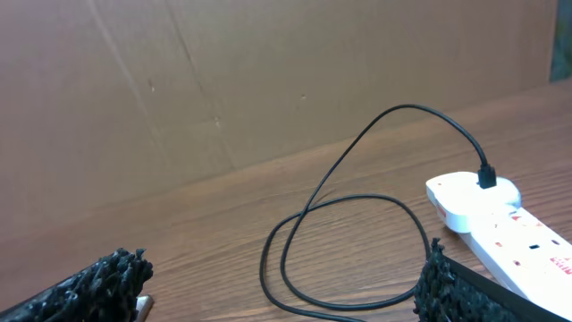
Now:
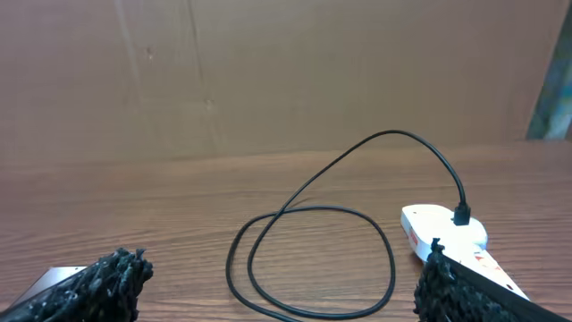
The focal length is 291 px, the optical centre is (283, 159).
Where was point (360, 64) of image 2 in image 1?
[355, 48]
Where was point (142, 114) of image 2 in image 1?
[157, 145]
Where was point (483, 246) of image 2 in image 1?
[517, 205]
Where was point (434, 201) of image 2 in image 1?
[460, 168]
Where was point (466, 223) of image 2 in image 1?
[494, 184]
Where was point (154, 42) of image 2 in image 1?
[153, 75]
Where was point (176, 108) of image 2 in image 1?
[187, 132]
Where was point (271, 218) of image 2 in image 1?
[296, 219]
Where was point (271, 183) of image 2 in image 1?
[291, 185]
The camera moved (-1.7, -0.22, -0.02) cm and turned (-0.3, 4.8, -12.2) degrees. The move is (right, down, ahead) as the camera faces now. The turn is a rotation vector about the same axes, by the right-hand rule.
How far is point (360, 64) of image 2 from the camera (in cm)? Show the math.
Match in image 1: (355, 48)
Lens distortion: small
With the camera's turn undone = (355, 48) rotated by (0.3, -4.8, 12.2) degrees = (351, 63)
Parallax in x = 351 - 360 = -9 px, too small to triangulate
Depth by eye ~ 56.3 cm
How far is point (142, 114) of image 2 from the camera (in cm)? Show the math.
Match in image 1: (157, 145)
Lens distortion: small
With the camera's turn undone = (157, 145) rotated by (0.3, -4.8, 12.2) degrees = (133, 113)
Parallax in x = 133 - 142 = -9 px, too small to triangulate
Depth by eye ~ 62.8 cm
